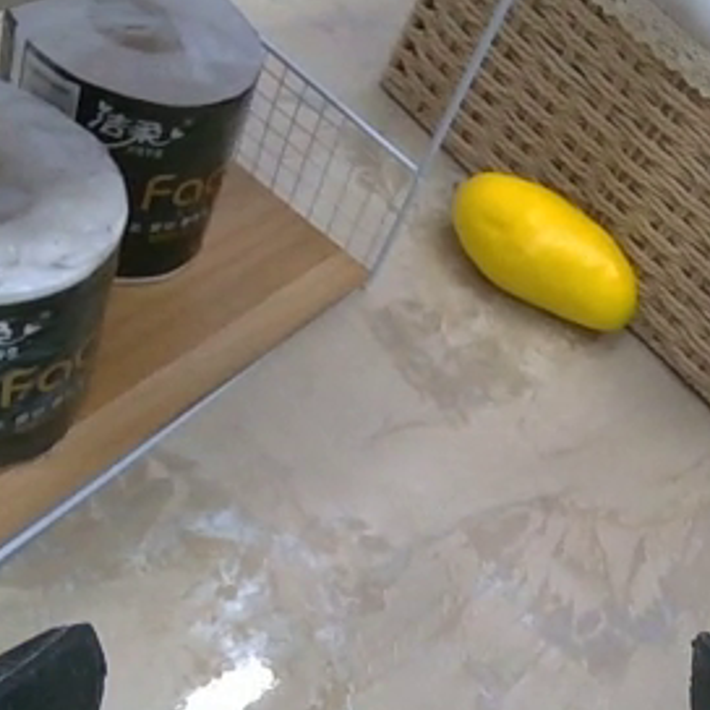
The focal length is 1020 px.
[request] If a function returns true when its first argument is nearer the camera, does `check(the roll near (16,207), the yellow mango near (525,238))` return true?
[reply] yes
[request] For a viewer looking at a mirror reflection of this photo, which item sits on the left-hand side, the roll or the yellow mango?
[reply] the yellow mango
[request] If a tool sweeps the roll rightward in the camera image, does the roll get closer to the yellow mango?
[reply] yes
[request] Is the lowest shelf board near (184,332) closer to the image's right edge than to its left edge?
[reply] no
